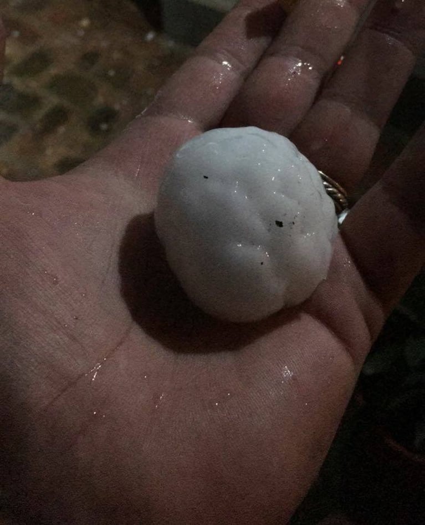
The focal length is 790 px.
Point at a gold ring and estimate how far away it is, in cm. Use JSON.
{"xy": [335, 192], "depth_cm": 22.6}
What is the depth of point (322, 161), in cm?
22.8
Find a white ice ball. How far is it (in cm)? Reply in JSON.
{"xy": [244, 223], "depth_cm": 18.3}
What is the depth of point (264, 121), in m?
0.232
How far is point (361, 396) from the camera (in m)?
0.254
